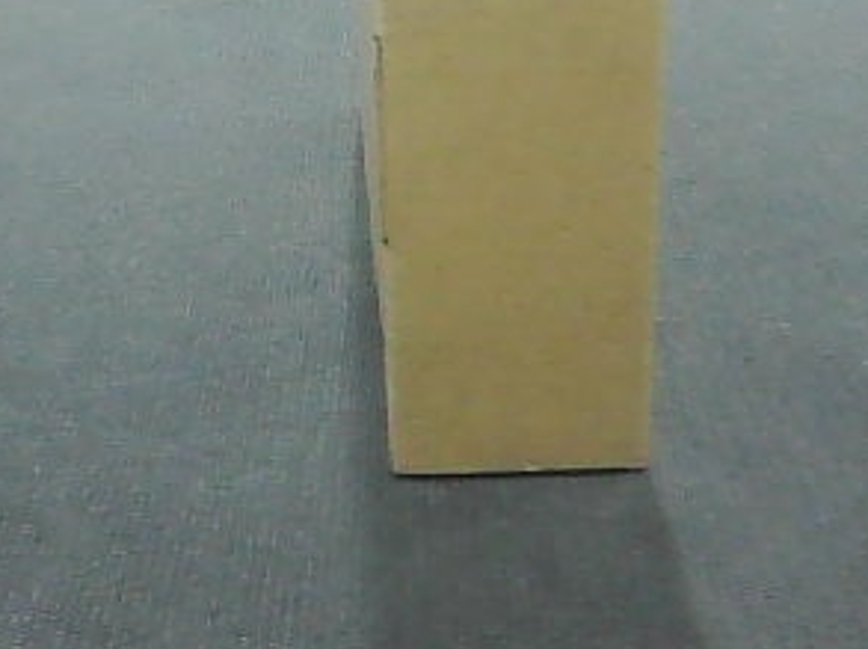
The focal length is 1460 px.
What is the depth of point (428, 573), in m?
0.288
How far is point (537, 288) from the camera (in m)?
0.291
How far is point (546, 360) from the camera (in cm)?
29.6
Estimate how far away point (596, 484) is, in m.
0.306
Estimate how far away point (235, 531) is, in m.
0.303
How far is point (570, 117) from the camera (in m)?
0.277
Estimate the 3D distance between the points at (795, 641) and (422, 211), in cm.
10.5
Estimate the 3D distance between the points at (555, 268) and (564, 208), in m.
0.013
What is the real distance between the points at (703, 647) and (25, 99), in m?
0.363
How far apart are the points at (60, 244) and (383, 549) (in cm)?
17.6
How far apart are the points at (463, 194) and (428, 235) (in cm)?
1.1
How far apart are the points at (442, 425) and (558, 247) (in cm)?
4.6
